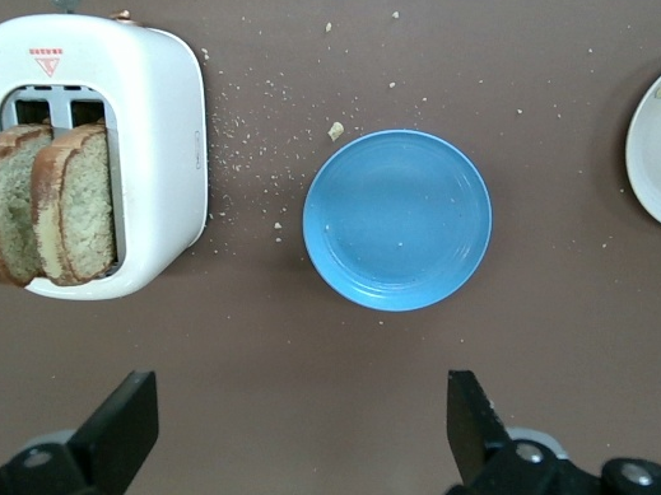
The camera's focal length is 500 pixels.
**If the robot turns its camera a little to the right, does the white toaster move toward the middle of the view?**
no

**Which half of the photo would you search to find the white toaster, left or right?**
left

